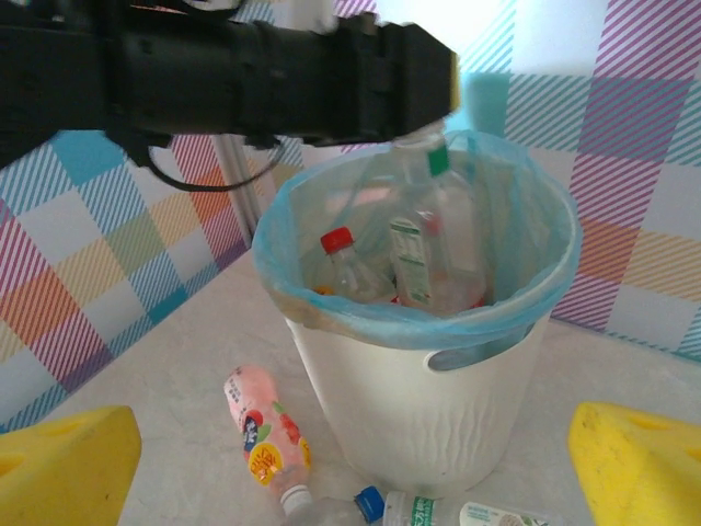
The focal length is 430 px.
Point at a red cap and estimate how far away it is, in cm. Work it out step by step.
Pixel: (340, 238)
Edge pixels: (322, 246), (350, 234)
Apparent span = √((350 - 322)² + (246 - 234)²) = 30 px
Actual span ≈ 3.0 cm
Depth = focal length × actual span / apparent span = 430 × 3.0 / 30 = 43.0 cm
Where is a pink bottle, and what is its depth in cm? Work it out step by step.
Pixel: (276, 452)
Edge pixels: (244, 450), (295, 424)
Apparent span = √((295 - 244)² + (450 - 424)²) = 57 px
Actual span ≈ 6.2 cm
Depth = focal length × actual span / apparent span = 430 × 6.2 / 57 = 46.8 cm
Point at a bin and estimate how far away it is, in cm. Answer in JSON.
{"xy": [420, 391], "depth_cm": 31.5}
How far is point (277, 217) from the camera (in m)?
0.385
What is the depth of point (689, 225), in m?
0.491
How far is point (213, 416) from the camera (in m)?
0.584
